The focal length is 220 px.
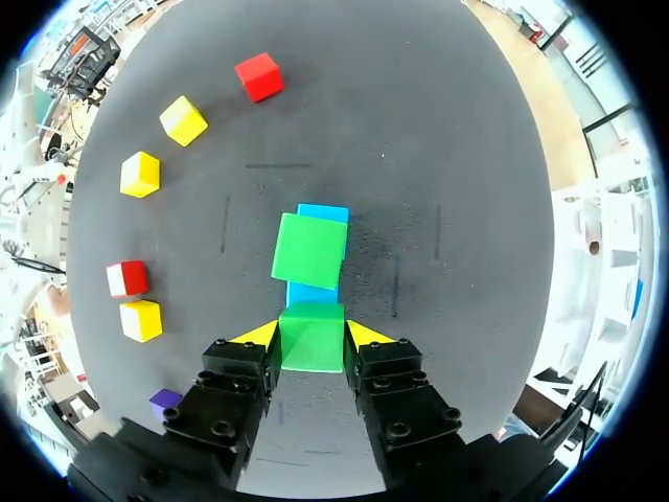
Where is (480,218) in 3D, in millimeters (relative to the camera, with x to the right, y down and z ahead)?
(135, -21, 150)

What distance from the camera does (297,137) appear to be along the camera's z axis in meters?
0.158

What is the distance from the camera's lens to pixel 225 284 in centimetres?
15.7

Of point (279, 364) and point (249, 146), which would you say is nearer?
point (279, 364)

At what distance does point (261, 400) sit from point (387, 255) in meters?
0.123

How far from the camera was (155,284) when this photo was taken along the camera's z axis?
16.0 centimetres

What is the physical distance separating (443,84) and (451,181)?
113 mm

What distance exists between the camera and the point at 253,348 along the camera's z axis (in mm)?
72

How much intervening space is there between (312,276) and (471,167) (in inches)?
6.57

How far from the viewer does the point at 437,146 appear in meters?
0.153

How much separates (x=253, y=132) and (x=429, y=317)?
20.4 centimetres

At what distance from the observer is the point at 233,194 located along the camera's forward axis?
0.159 metres

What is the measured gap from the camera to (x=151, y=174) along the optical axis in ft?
0.489

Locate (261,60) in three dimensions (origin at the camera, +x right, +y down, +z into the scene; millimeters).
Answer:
(-48, -153, 132)

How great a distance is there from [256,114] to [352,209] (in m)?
0.116

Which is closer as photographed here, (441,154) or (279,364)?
(279,364)

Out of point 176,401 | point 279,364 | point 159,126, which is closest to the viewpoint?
point 279,364

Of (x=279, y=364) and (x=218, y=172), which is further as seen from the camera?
(x=218, y=172)

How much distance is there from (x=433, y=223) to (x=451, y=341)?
0.329 feet

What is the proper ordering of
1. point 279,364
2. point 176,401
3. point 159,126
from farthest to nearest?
point 159,126, point 176,401, point 279,364

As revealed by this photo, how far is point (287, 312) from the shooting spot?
101 mm

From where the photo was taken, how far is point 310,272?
0.096 meters

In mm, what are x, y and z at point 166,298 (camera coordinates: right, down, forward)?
(-137, 49, 159)
